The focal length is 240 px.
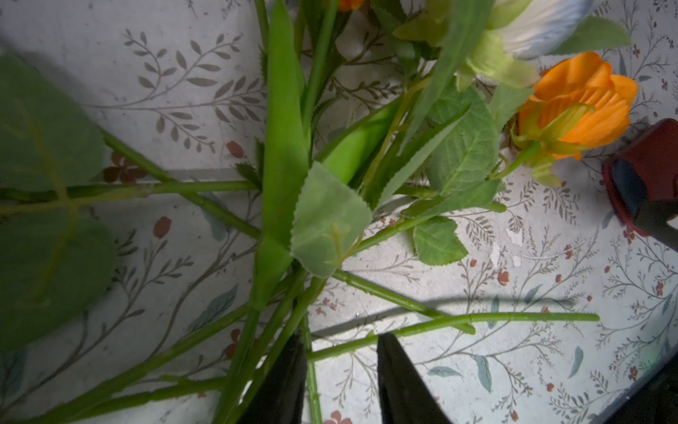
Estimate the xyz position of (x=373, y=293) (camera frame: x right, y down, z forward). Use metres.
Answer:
(0.021, 0.046, 0.142)

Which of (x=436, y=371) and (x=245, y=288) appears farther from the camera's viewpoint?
(x=436, y=371)

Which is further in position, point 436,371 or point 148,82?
point 436,371

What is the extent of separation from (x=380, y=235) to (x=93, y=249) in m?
0.134

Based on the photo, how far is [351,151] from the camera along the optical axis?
0.330ft

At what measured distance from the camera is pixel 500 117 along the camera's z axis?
0.490ft

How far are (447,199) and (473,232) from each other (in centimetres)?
5.9

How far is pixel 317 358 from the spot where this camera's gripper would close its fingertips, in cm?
4.7

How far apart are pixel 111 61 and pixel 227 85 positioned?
1.92 inches

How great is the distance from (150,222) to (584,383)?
350 mm

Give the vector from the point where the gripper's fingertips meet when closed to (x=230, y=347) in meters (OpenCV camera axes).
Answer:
(-0.055, 0.013, 0.024)

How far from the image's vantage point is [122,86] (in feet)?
0.358

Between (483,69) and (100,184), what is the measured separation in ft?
0.592

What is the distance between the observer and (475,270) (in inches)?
6.81

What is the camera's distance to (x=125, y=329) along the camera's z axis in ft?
0.350

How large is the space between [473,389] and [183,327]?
19.2 cm

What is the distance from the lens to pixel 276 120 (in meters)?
0.088

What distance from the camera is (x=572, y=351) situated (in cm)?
20.5

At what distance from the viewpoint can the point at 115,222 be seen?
0.107 meters

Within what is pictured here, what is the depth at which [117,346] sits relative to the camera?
0.346 ft

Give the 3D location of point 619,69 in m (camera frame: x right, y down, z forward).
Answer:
(0.286, -0.135, 0.240)

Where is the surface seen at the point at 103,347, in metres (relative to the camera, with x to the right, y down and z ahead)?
(-0.103, 0.056, 0.104)

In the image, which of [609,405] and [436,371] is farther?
[609,405]

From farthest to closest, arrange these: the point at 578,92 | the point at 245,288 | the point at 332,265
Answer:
the point at 578,92, the point at 245,288, the point at 332,265

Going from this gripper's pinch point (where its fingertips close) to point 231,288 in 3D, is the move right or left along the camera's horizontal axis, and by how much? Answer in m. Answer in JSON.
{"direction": "left", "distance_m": 0.055}

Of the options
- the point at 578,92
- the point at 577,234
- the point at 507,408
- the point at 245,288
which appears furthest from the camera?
the point at 577,234

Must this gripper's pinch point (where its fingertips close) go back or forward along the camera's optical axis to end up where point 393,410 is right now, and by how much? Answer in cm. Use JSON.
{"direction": "back", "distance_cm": 2.5}
